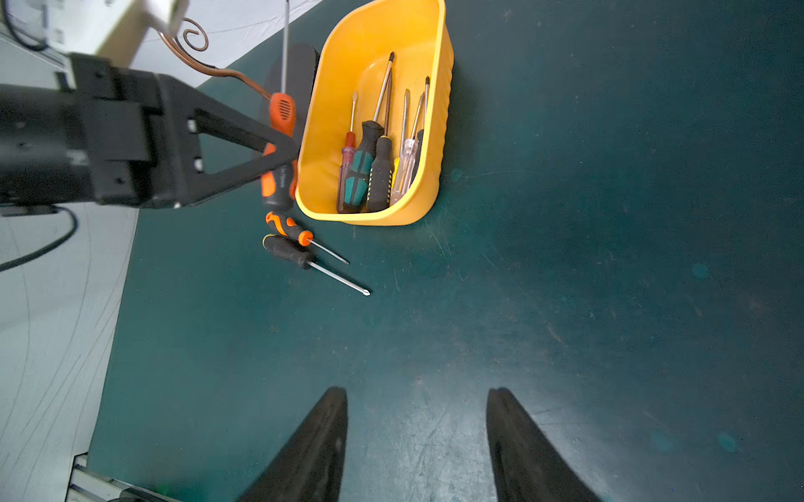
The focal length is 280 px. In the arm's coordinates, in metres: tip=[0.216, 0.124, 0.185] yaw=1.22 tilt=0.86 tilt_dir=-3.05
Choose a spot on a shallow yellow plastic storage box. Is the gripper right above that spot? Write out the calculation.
Shallow yellow plastic storage box: at (403, 26)
Where the gripper would land: (495, 365)
Offset right in the image ≈ -0.077 m
Offset up in the image ≈ 0.372 m
Image right, in the arm's axes = (cos(yaw), sin(yaw)) = (cos(1.22), sin(1.22)) = (0.344, 0.939)
Image up, in the arm's axes = (-sin(yaw), cos(yaw)) = (-0.939, 0.344)
Move = offset right × image right + offset up × image up = -0.077 × (0.344, 0.939) + 0.372 × (-0.939, 0.344) = (-0.376, 0.056) m
New position = tip + move = (0.216, 0.124) + (-0.376, 0.056) = (-0.160, 0.180) m
Distance to move = √((-0.376)² + 0.056²) = 0.380 m
Lined up (within 0.02 m)? 0.380 ≥ 0.02, so no
